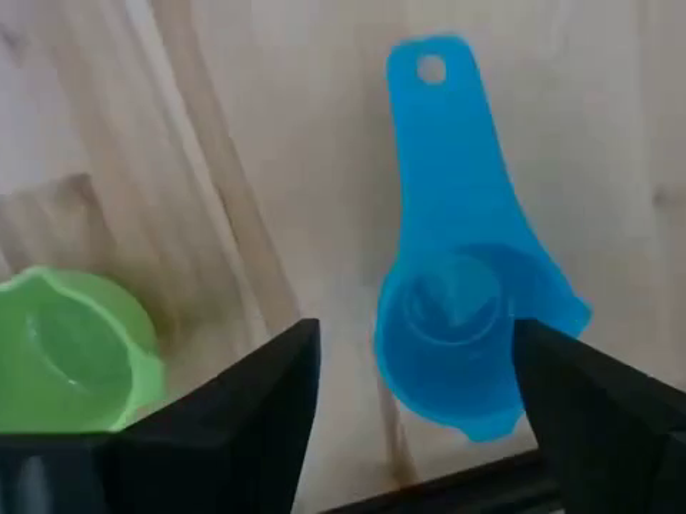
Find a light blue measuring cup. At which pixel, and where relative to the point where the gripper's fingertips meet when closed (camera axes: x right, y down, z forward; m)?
(456, 329), offset (0.023, 0.007, 0.060)

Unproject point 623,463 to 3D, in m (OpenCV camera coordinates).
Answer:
(0.041, 0.030, 0.064)

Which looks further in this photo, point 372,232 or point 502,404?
point 372,232

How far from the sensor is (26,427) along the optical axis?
0.574 feet

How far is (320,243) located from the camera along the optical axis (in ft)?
0.637

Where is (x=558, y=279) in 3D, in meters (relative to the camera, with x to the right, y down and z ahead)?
(0.076, 0.008, 0.158)

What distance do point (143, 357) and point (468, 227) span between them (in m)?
0.123

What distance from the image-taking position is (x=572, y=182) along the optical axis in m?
0.190

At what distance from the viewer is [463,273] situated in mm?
161

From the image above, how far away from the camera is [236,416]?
0.063 meters

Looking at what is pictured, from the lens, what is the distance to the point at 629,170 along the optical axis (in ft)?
0.619

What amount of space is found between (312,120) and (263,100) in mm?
20

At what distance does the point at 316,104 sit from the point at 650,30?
13.7cm

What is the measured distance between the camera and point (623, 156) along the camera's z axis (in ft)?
0.614

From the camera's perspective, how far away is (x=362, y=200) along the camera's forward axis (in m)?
0.190

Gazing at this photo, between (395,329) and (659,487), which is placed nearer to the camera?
(659,487)

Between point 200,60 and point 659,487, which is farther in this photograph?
point 200,60

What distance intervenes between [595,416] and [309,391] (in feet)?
0.173
